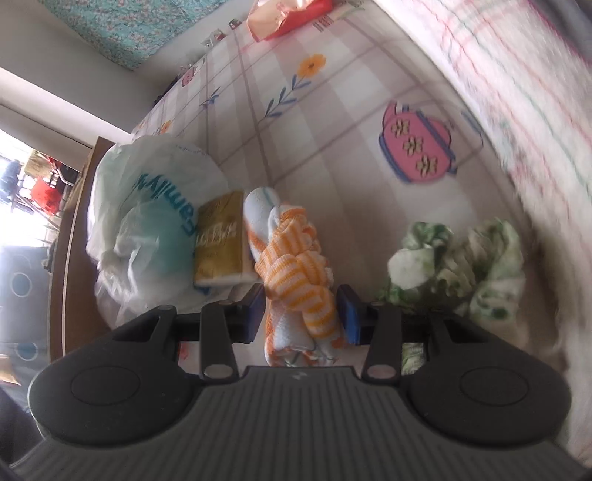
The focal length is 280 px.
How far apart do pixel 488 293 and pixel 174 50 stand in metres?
2.054

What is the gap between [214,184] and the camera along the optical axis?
0.260 m

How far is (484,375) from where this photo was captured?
0.048 m

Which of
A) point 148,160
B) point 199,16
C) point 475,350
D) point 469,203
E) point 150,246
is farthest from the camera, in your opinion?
point 199,16

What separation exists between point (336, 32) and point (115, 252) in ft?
1.057

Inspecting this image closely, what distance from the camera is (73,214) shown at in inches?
19.09

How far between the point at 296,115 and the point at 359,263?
0.502 feet

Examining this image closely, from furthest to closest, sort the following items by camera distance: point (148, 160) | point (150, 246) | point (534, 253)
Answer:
point (148, 160) → point (150, 246) → point (534, 253)

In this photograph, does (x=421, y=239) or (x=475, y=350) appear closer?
(x=475, y=350)

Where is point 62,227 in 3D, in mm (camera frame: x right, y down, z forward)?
(-550, 1, 465)

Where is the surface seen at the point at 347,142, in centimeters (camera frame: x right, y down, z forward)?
(3.6, -6.4, 20.1)

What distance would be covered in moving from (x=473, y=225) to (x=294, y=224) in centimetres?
9.9

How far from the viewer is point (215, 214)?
8.96 inches

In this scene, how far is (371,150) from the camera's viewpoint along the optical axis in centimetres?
18.7

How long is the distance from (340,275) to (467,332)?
0.109 m

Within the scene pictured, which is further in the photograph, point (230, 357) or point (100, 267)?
point (100, 267)

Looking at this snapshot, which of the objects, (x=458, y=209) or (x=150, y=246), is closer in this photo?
(x=458, y=209)

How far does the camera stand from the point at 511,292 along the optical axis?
3.46 inches

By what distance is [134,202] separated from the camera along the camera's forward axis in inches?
8.76

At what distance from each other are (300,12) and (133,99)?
68.19 inches

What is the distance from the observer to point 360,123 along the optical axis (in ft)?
0.652

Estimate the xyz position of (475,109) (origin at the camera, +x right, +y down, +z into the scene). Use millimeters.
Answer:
(111, -74, 138)

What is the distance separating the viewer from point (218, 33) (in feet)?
4.676
